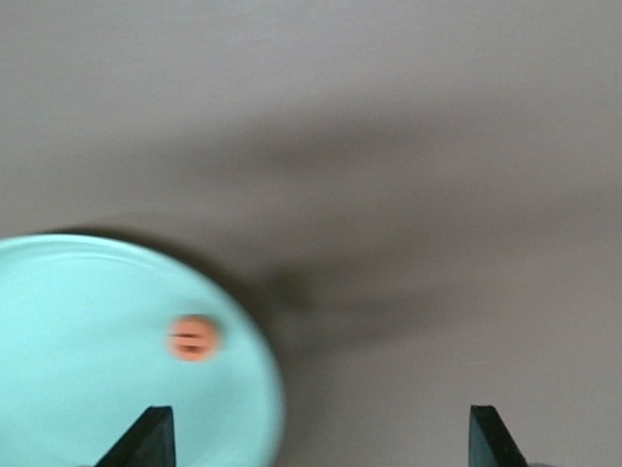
In this image, the depth of the green plate at (41,403) is roughly 0.292 metres.
Pixel (5,96) and pixel (515,376) differ in depth, and the closer of them is pixel (5,96).
As the crow flies, the green plate at (41,403) to pixel (515,376) is 0.279 metres.
In this image, the depth of pixel (10,116) is roughly 0.247 metres.
Pixel (411,19) and pixel (10,116) sit about 0.196 metres from each other.
Looking through the camera, pixel (582,363) is about 0.304 metres away.
Pixel (411,19) sits 0.236 metres from the camera.
By my estimate, pixel (256,404) is 0.282 metres from the camera.
